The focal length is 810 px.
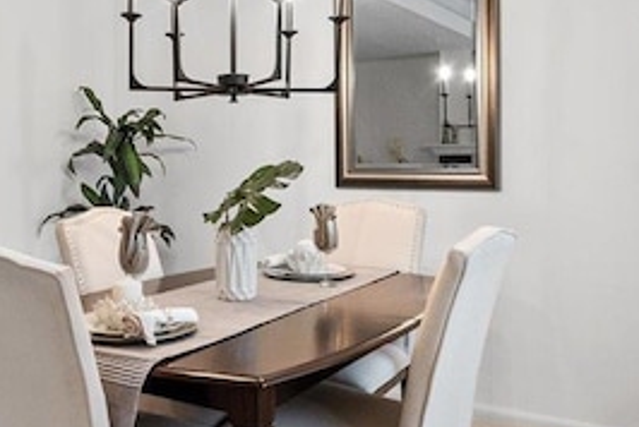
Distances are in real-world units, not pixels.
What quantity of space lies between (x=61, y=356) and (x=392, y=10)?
2831mm

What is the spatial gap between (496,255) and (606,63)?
1.72m

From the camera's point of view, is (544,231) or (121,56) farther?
(121,56)

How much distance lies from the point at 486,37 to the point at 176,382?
2461 millimetres

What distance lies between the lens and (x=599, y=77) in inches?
137

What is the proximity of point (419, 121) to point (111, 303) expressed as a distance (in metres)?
2.25

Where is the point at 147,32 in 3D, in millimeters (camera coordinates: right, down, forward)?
(-998, -1052, 4563)

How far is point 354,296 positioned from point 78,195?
2455 mm

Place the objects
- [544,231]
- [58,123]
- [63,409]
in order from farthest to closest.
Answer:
[58,123] > [544,231] > [63,409]

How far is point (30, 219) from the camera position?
4173 millimetres

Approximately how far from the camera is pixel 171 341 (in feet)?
6.23

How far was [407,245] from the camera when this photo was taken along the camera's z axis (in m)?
3.27

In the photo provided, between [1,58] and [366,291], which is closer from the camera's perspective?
[366,291]

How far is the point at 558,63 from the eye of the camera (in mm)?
3560

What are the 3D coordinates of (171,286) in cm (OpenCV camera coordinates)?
(-50, 24, 268)

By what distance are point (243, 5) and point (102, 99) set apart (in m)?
1.03

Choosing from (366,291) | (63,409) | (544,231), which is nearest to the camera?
(63,409)

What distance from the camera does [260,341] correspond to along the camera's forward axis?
196 centimetres

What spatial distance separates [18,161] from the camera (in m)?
4.07

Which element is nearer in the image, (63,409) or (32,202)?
(63,409)

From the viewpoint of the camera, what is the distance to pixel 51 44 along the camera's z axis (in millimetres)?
4227

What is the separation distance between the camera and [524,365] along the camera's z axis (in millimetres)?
3736

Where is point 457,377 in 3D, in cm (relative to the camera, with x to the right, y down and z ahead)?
(33, 40, 210)
